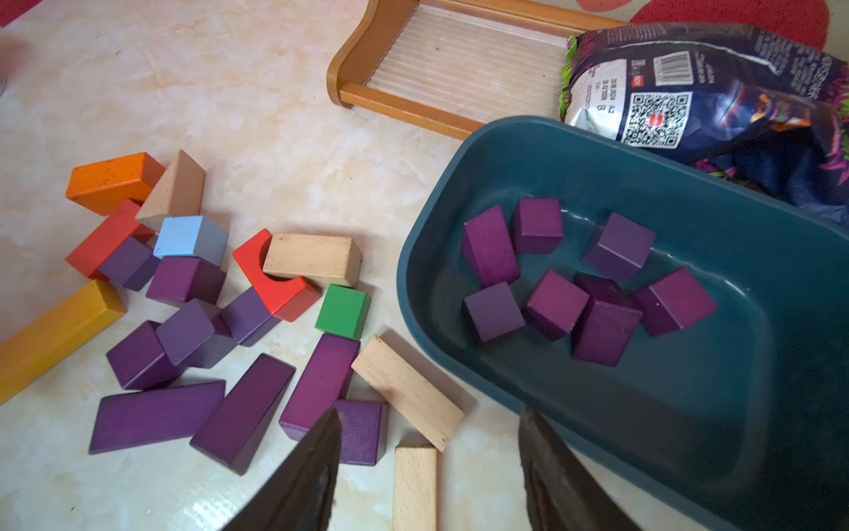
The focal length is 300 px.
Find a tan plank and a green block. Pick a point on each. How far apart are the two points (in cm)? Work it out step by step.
Tan plank: at (387, 373), depth ~ 19.2 cm
Green block: at (343, 312), depth ~ 20.7 cm
Difference across the image ~ 4.7 cm
Depth difference = 20.7 - 19.2 = 1.5 cm
Straight-line distance = sqrt(difference across the image**2 + depth difference**2) = sqrt(4.7**2 + 1.5**2) = 4.9 cm
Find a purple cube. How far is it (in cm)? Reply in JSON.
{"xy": [673, 301], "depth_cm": 18.6}
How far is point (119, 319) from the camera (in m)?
0.227
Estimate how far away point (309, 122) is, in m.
0.297
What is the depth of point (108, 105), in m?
0.314
